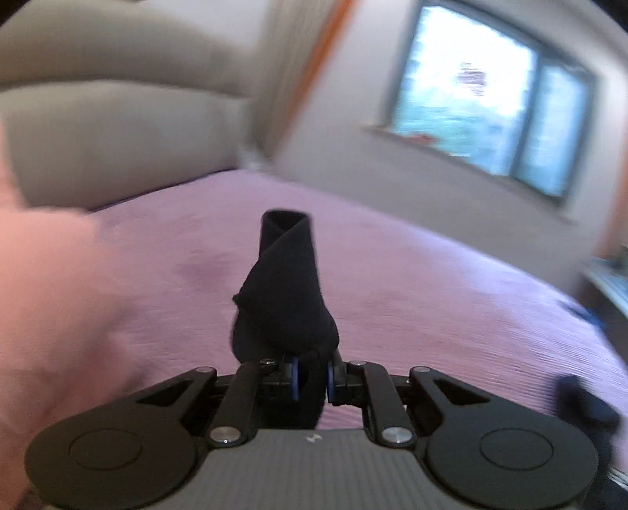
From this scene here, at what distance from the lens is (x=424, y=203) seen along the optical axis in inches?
67.77

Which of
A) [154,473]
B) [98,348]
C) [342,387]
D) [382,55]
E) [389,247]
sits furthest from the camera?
[382,55]

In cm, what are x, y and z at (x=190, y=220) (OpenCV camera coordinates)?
(-30.6, -13.8, 65.6)

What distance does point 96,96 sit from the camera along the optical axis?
19.27 inches

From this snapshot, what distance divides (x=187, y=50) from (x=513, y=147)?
6.449 feet

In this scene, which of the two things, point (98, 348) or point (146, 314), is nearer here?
point (98, 348)

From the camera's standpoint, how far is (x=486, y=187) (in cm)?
160.0

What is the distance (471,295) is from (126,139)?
105.1cm

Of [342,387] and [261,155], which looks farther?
[261,155]

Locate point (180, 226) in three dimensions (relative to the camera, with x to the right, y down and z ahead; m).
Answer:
(-0.312, -0.116, 0.616)

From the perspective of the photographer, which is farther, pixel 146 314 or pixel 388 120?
pixel 388 120

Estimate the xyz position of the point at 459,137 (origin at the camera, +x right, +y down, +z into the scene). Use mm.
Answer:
(928, -911, 1589)

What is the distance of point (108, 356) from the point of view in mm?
264

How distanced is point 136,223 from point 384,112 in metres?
1.59

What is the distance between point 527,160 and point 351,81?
130.7 centimetres

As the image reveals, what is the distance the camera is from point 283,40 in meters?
1.38

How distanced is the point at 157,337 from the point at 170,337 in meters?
0.02

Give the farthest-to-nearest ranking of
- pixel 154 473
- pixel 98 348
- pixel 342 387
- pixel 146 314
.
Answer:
1. pixel 146 314
2. pixel 98 348
3. pixel 342 387
4. pixel 154 473

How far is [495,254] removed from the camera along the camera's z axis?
1.71 m

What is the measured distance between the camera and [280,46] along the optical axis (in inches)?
55.16

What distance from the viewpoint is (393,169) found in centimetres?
169.6

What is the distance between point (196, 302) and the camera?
0.42 meters

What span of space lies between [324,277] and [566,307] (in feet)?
3.69
